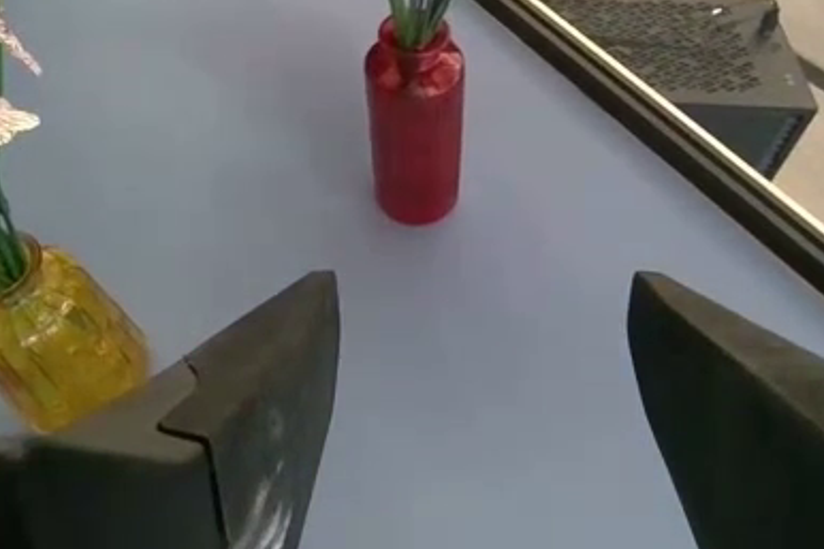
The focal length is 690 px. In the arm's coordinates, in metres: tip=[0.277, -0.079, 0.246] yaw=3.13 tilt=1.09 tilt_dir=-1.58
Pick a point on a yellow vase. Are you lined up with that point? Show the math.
Yellow vase: at (54, 336)
Going straight down, the gripper lands: below the image
Gap right in the image: about -0.168 m
Gap up in the image: about 0.091 m
Image right, in the arm's axes = (cos(yaw), sin(yaw)) = (cos(3.13), sin(3.13)) = (-1.000, 0.012)
Image up, in the arm's axes = (-sin(yaw), cos(yaw)) = (-0.012, -1.000)
Move = gap right * image right + gap up * image up = -0.168 * (-1.000, 0.012) + 0.091 * (-0.012, -1.000) = (0.167, -0.093) m
New position = tip + move = (0.277, -0.079) + (0.167, -0.093) = (0.444, -0.172) m
Length of the move = sqrt(0.167^2 + (-0.093)^2) = 0.191 m
Lined up (within 0.02 m)? 0.191 >= 0.02, so no
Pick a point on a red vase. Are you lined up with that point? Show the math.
Red vase: at (415, 144)
Going straight down, the gripper lands: below the image
Gap right in the image: about -0.013 m
Gap up in the image: about 0.203 m
Image right, in the arm's axes = (cos(yaw), sin(yaw)) = (cos(3.13), sin(3.13)) = (-1.000, 0.012)
Image up, in the arm's axes = (-sin(yaw), cos(yaw)) = (-0.012, -1.000)
Move = gap right * image right + gap up * image up = -0.013 * (-1.000, 0.012) + 0.203 * (-0.012, -1.000) = (0.011, -0.203) m
New position = tip + move = (0.277, -0.079) + (0.011, -0.203) = (0.288, -0.282) m
Length of the move = sqrt(0.011^2 + (-0.203)^2) = 0.203 m
Lined up (within 0.02 m)? 0.203 >= 0.02, so no
